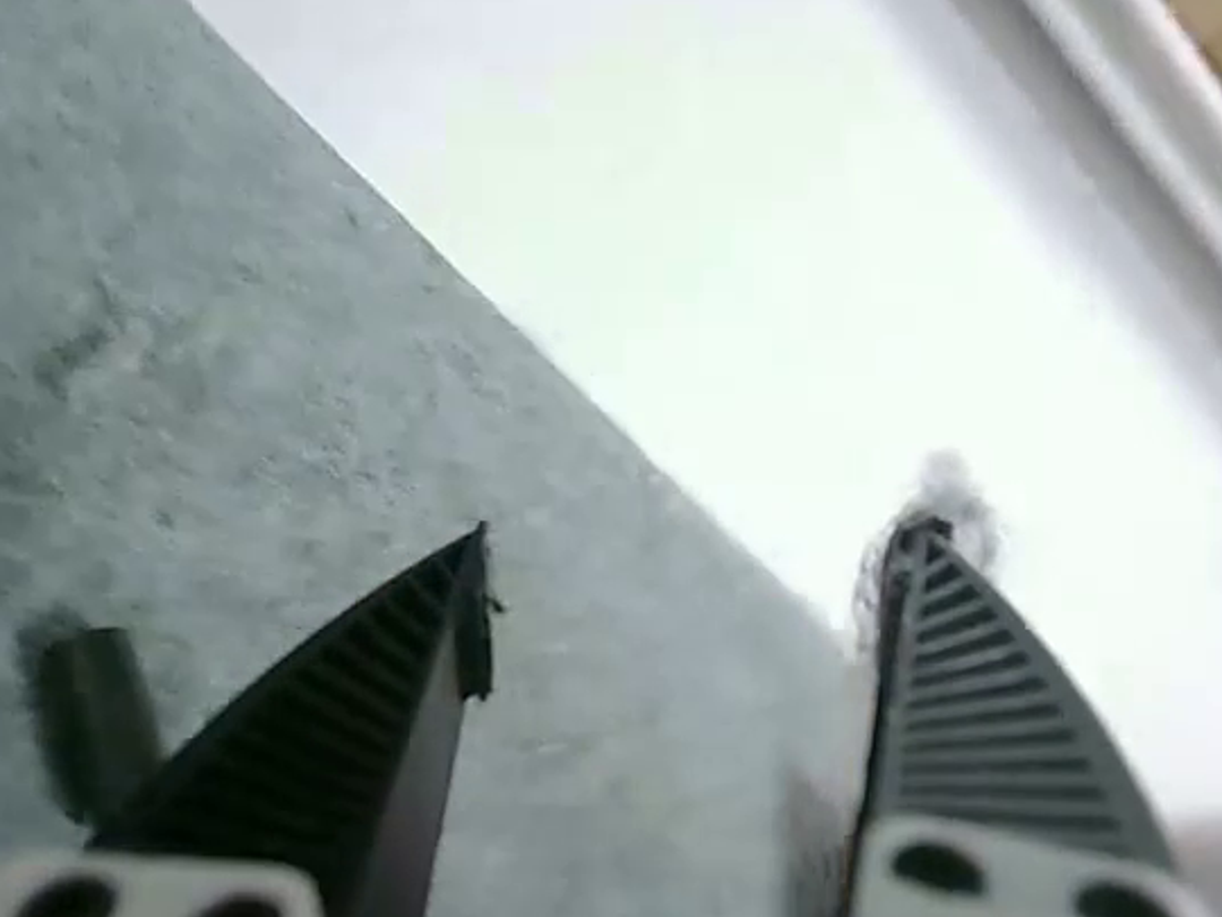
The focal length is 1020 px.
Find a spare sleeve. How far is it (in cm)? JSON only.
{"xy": [87, 712], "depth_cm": 18.9}
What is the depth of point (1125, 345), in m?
0.427
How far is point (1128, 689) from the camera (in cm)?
50.2
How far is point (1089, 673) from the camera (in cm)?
50.2
